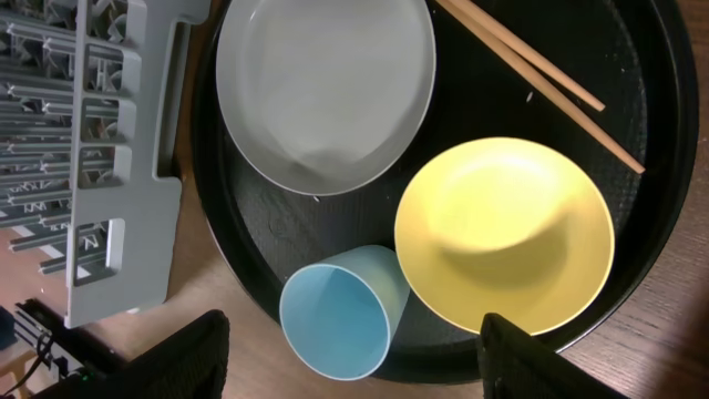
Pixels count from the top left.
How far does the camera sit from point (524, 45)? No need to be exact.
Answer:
About 9 in
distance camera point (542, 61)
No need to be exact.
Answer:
About 9 in
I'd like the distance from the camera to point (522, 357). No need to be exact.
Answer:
About 3 in
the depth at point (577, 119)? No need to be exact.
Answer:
About 9 in
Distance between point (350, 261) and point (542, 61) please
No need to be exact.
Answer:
About 7 in
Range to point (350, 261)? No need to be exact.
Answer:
About 9 in
